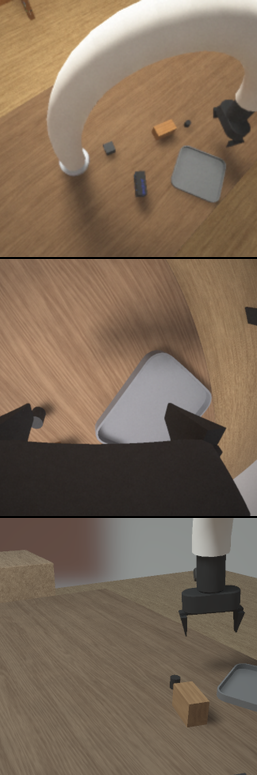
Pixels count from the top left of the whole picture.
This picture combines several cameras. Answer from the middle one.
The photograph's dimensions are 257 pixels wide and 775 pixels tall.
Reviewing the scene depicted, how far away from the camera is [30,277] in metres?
0.125

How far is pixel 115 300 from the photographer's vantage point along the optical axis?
0.536 feet

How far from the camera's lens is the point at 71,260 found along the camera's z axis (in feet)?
0.429

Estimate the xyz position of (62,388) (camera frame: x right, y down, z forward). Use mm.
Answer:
(-81, 0, 190)

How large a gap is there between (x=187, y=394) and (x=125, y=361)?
11.1cm

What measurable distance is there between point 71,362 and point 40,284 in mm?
98

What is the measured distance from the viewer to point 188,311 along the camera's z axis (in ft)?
0.622

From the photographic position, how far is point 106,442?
0.229 meters

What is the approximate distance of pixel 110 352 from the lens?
18.7cm

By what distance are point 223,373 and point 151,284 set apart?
167.6cm

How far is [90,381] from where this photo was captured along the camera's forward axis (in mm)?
196

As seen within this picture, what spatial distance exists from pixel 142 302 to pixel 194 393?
0.155m

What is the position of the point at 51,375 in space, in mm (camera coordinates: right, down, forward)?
(-90, -15, 179)

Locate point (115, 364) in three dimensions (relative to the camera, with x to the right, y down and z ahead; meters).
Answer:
(-0.016, -0.028, 0.195)

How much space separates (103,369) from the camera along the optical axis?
0.194 meters

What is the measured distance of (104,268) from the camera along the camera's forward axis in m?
0.144

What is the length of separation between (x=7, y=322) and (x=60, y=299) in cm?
6.6
